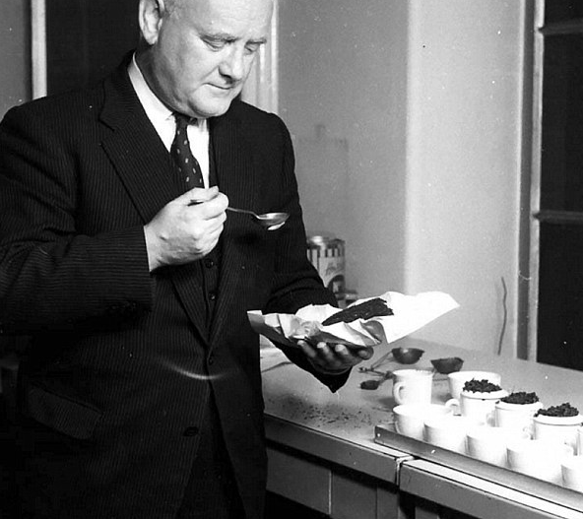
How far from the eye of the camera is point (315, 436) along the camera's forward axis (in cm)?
253

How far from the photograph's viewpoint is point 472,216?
13.0ft

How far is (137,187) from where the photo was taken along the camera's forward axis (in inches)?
90.0

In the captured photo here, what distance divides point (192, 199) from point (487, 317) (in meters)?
2.06

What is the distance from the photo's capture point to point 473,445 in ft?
7.17

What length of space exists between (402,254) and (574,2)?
922 mm

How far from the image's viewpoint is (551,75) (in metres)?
3.96

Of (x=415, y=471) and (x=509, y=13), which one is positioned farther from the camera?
(x=509, y=13)

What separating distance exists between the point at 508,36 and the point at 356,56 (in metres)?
0.48

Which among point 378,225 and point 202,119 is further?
point 378,225

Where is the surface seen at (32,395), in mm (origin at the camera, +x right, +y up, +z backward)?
(-475, -249, -2303)

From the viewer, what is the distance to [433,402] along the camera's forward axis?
2.74 metres

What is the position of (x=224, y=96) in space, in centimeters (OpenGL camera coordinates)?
(-12, 30, -234)

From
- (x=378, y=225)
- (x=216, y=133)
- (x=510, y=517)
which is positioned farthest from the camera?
(x=378, y=225)

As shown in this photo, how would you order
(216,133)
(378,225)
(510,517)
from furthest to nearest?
(378,225) > (216,133) > (510,517)

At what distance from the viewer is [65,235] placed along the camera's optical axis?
2.26 metres

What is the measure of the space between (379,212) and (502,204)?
0.42 m

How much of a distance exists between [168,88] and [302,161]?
1.82 m

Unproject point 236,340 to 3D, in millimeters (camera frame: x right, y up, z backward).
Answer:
(-104, -154, -2411)

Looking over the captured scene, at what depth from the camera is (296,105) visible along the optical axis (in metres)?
4.18

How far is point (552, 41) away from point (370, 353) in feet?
6.19

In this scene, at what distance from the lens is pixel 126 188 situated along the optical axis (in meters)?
2.29
